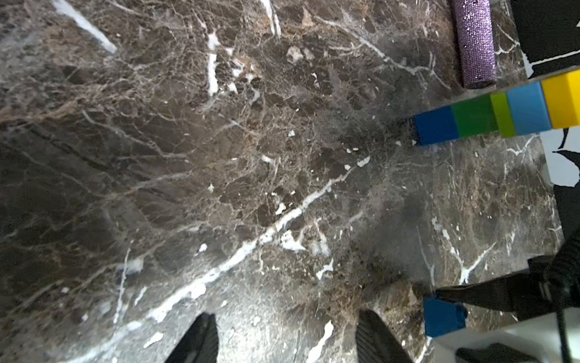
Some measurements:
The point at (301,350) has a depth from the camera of 0.201 metres.
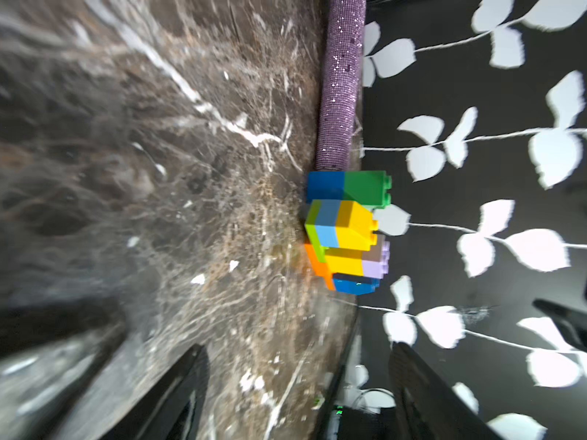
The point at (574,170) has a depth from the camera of 0.476 metres.
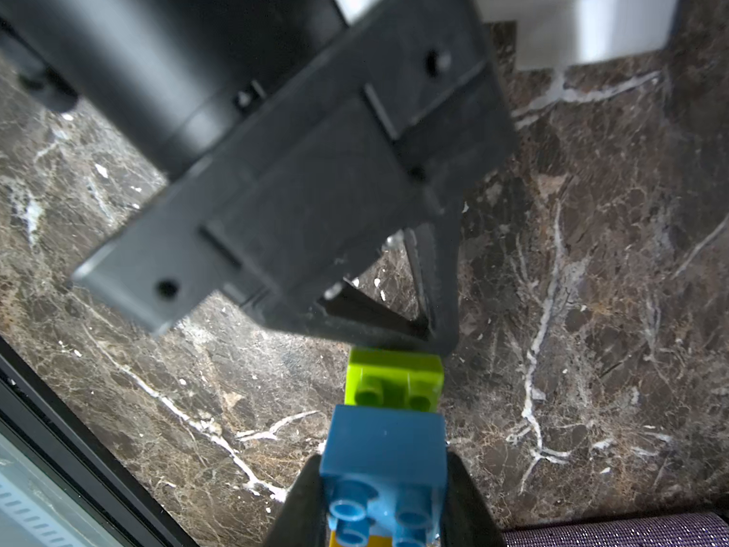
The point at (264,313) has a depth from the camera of 0.081 metres.
